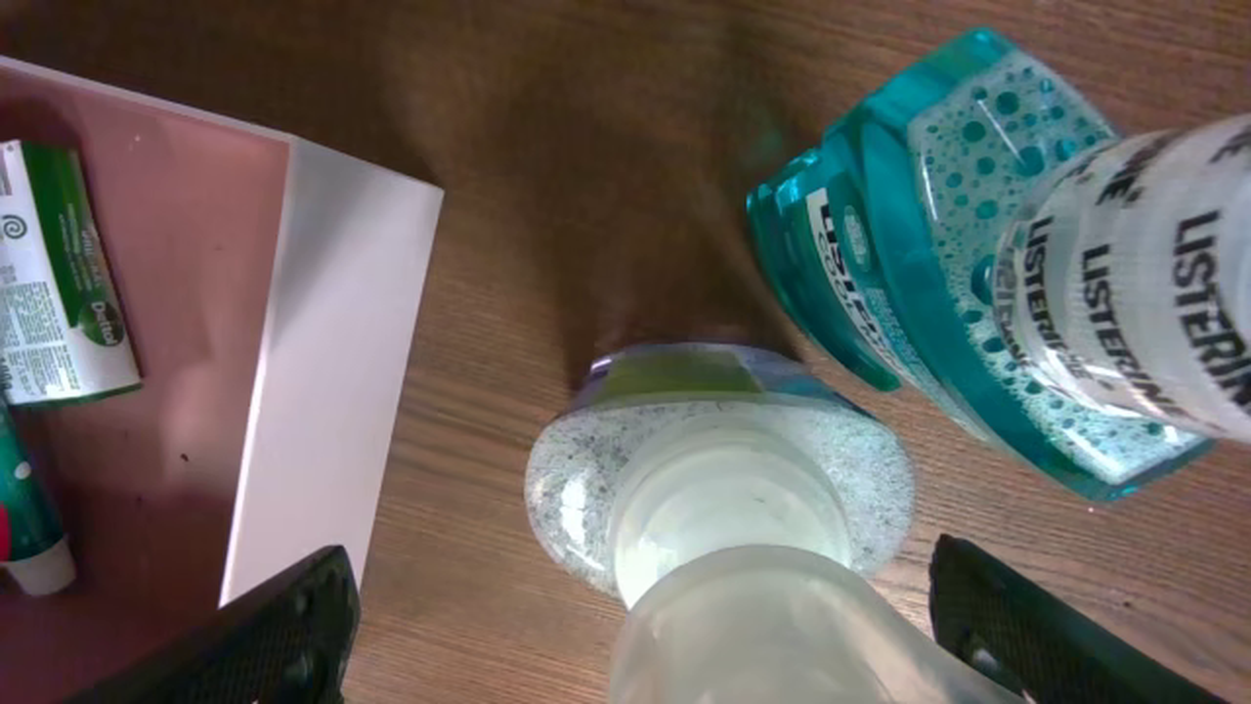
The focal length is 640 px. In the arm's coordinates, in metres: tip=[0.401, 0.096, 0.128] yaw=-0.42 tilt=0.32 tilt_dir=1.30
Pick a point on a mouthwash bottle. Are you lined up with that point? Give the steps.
Mouthwash bottle: at (1122, 264)
Spot straight below the gripper: (640, 404)
Gap right in the picture ≈ 0.048 m
Gap up in the picture ≈ 0.047 m
Picture right, in the arm's axes = (cos(yaw), sin(yaw)) = (cos(-0.42), sin(-0.42)) = (0.913, -0.408)
Picture up, in the arm's axes = (-sin(yaw), cos(yaw)) = (0.408, 0.913)
Move = gap right · picture right + gap up · picture up = 0.048 · (0.913, -0.408) + 0.047 · (0.408, 0.913) = (0.063, 0.023) m
Target = tip + move = (0.401, 0.096) + (0.063, 0.023) = (0.464, 0.119) m
Length of the move = √(0.063² + 0.023²) = 0.067 m
Lined up (within 0.02 m)? 0.067 ≥ 0.02, so no
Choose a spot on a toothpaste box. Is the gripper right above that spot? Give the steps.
Toothpaste box: at (67, 358)
Spot straight below the gripper: (640, 404)
Gap right in the picture ≈ -0.193 m
Gap up in the picture ≈ 0.018 m
Picture right, in the arm's axes = (cos(yaw), sin(yaw)) = (cos(-0.42), sin(-0.42)) = (0.913, -0.408)
Picture up, in the arm's axes = (-sin(yaw), cos(yaw)) = (0.408, 0.913)
Move = gap right · picture right + gap up · picture up = -0.193 · (0.913, -0.408) + 0.018 · (0.408, 0.913) = (-0.169, 0.095) m
Target = tip + move = (0.401, 0.096) + (-0.169, 0.095) = (0.232, 0.191) m
Length of the move = √((-0.169)² + 0.095²) = 0.194 m
Lined up (within 0.02 m)? 0.194 ≥ 0.02, so no
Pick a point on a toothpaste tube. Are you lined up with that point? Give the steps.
Toothpaste tube: at (36, 558)
Spot straight below the gripper: (640, 404)
Gap right in the picture ≈ -0.222 m
Gap up in the picture ≈ -0.059 m
Picture right, in the arm's axes = (cos(yaw), sin(yaw)) = (cos(-0.42), sin(-0.42)) = (0.913, -0.408)
Picture up, in the arm's axes = (-sin(yaw), cos(yaw)) = (0.408, 0.913)
Move = gap right · picture right + gap up · picture up = -0.222 · (0.913, -0.408) + (-0.059) · (0.408, 0.913) = (-0.227, 0.037) m
Target = tip + move = (0.401, 0.096) + (-0.227, 0.037) = (0.174, 0.133) m
Length of the move = √((-0.227)² + 0.037²) = 0.230 m
Lined up (within 0.02 m)? 0.230 ≥ 0.02, so no
